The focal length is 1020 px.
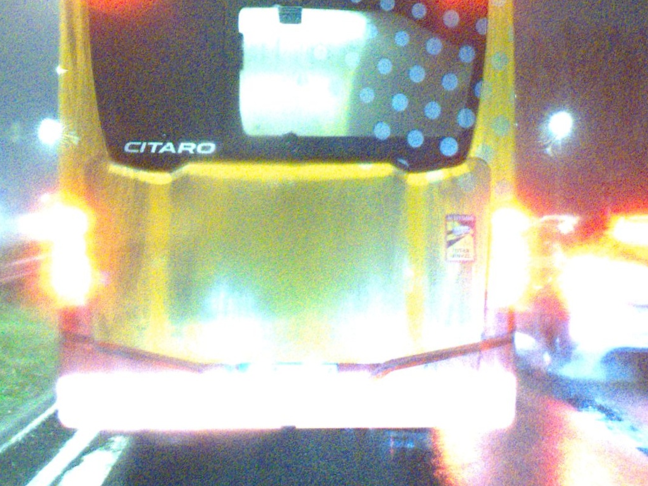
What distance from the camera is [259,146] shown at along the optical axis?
535cm

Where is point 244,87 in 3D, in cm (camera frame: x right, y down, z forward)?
(-42, -78, 534)

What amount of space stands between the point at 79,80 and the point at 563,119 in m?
2.53

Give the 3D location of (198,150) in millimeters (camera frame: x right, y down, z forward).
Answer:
(-663, -464, 5354)

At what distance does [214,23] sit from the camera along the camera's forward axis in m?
5.31

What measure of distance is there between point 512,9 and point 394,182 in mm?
1078

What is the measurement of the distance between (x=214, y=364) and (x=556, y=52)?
2.35 meters

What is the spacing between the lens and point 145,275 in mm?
5357

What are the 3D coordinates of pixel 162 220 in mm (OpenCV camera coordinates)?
(-846, -110, 5329)

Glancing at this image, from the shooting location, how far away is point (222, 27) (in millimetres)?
5301

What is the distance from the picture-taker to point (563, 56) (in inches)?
205

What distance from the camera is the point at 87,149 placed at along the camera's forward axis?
5.34m

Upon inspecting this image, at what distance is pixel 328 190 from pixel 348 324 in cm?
68

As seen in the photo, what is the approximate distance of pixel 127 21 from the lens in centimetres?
531

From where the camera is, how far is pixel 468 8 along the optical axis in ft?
17.7

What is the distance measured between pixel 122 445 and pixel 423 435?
5.18 feet

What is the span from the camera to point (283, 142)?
535 centimetres

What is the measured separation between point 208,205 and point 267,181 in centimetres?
33
